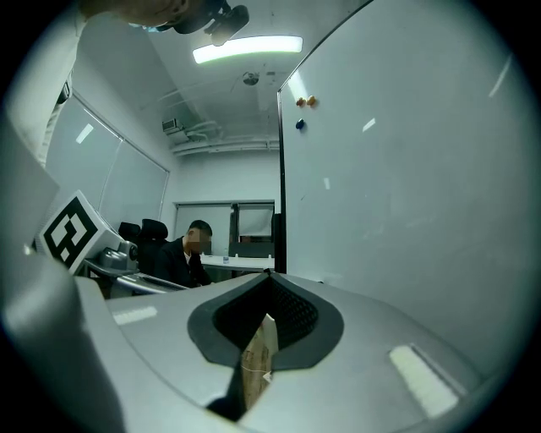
<question>Give the depth of point 276,163 relative to the camera. Give it in centimetres.</question>
<answer>Roughly 235 cm</answer>
<question>Point 202,216 and point 344,273: which is further from the camera?</question>
<answer>Point 202,216</answer>
<question>what is distance of point 209,176 to the camera
Give it in centimetres.</question>
<answer>Roughly 235 cm</answer>
<question>What's the as-the-crow-flies distance from point 344,273 to point 177,179 in centimetres?</question>
<answer>Roughly 315 cm</answer>
